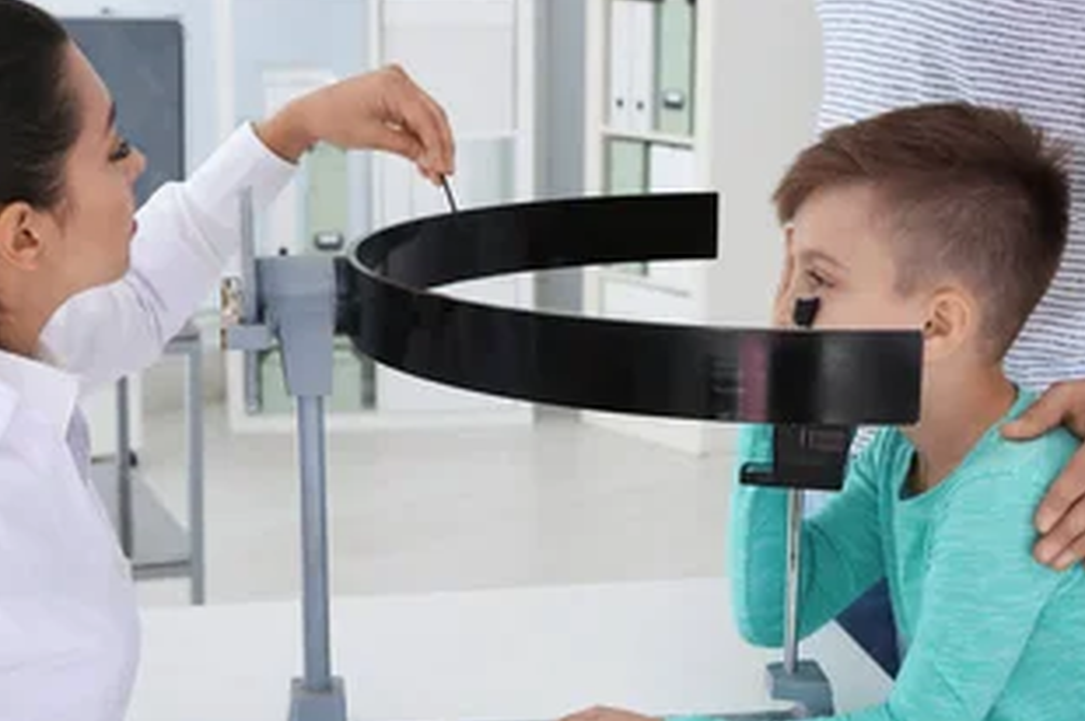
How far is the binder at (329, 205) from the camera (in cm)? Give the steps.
Endpoints: (326, 146), (326, 252)
Physical size ≈ 23.2 cm
Apparent size = 252 - 146 = 106 px
Focal length ≈ 2330 px
Distance = focal length × physical size / apparent size = 2330 × 23.2 / 106 = 510.0 cm
